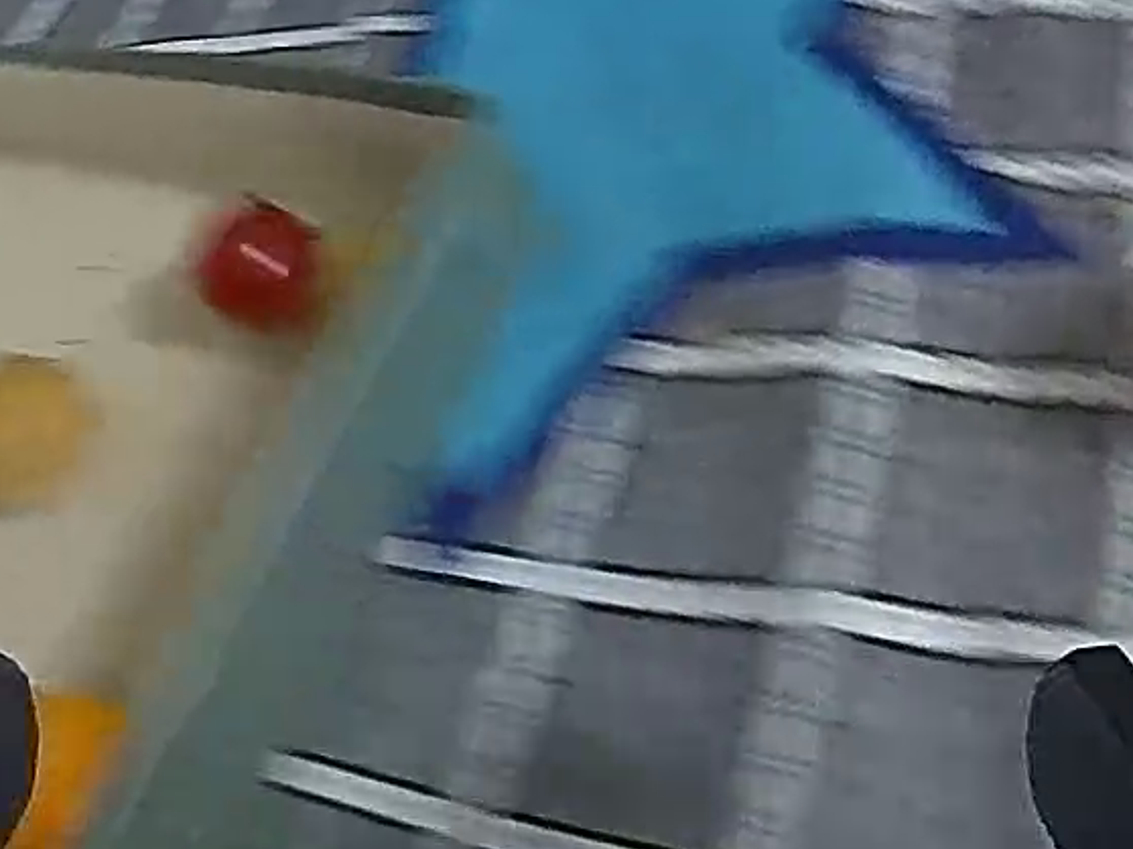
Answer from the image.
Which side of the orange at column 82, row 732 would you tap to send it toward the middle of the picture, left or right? left
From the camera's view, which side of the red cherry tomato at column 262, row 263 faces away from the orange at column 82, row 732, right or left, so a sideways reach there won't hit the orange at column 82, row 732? right
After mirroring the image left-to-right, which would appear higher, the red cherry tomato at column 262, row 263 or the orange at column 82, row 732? the red cherry tomato
